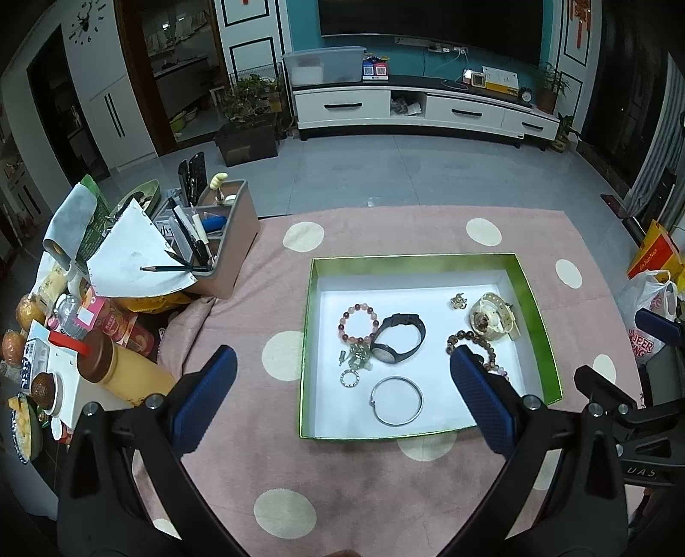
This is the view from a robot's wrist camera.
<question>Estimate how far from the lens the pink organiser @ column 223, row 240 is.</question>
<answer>34 cm.</answer>
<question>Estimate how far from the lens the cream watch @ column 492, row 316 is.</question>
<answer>31 cm.</answer>
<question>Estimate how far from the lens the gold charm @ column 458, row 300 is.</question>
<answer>34 cm.</answer>
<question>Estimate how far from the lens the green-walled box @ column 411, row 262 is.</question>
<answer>32 cm.</answer>
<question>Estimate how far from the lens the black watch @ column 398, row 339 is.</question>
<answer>32 cm.</answer>
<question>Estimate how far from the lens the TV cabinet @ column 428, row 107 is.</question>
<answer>141 cm.</answer>
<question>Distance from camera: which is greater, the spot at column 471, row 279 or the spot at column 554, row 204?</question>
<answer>The spot at column 554, row 204.</answer>
